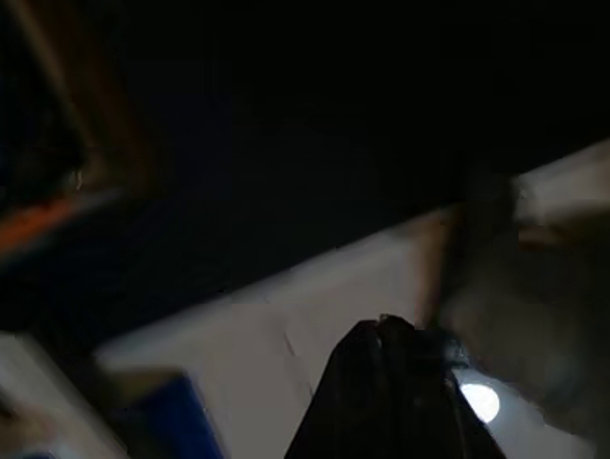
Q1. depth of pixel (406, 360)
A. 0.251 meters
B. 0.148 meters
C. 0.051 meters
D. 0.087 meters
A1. D

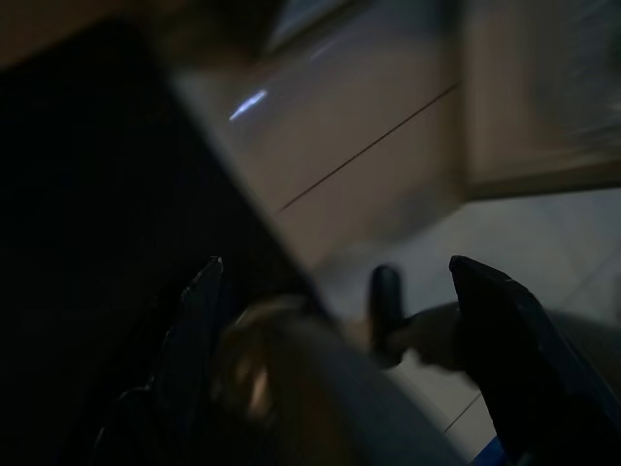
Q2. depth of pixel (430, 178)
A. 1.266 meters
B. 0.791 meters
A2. B

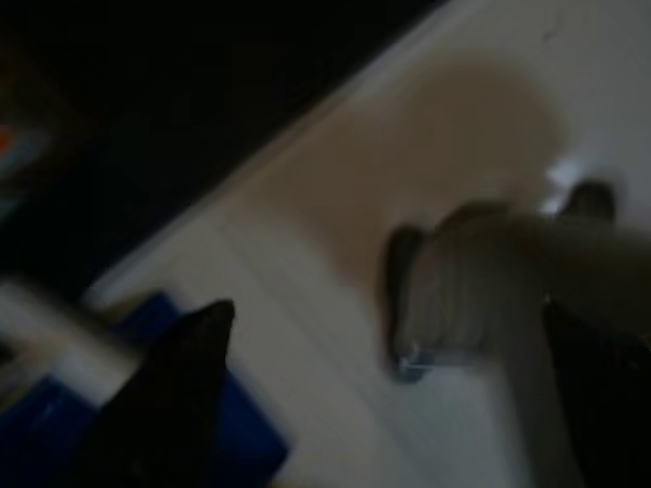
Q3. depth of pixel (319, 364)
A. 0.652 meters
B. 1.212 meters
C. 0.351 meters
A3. A

